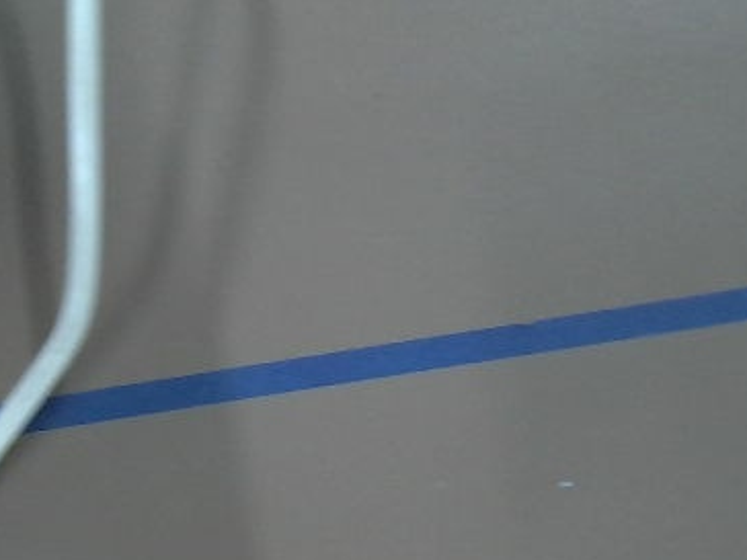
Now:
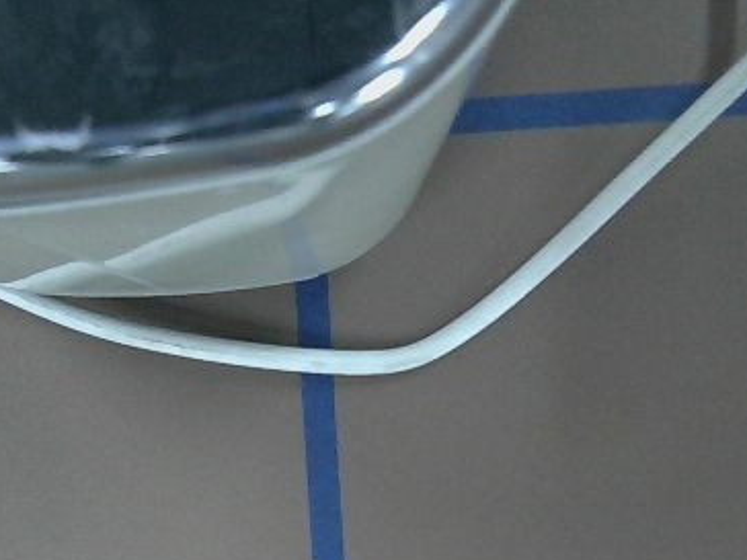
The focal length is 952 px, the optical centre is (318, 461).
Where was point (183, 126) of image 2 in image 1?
out of view
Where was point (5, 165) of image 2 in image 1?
out of view
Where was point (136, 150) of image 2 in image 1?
out of view
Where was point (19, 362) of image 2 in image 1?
out of view
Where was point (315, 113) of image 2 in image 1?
out of view
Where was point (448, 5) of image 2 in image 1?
out of view
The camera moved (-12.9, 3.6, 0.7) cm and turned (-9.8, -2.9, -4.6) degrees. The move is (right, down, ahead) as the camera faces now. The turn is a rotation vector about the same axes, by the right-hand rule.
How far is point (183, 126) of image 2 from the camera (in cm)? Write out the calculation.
Same point in image 1: out of view, so can't triangulate
Depth ≈ 10.9 cm
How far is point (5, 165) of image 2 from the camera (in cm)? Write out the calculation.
Same point in image 1: out of view, so can't triangulate
Depth ≈ 11.0 cm
